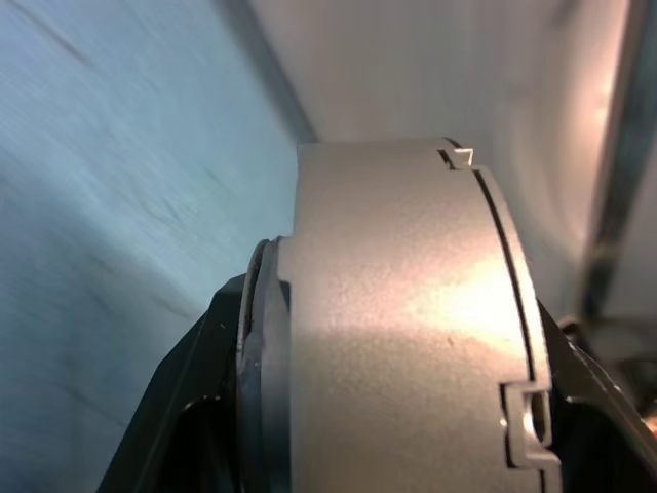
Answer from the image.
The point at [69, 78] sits 185 mm from the camera.
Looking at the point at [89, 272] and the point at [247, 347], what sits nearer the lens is the point at [247, 347].
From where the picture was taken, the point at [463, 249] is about 65 mm away.
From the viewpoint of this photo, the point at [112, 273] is 170 mm away.
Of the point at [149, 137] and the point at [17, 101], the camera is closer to the point at [17, 101].
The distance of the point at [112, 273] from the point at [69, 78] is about 95 mm.
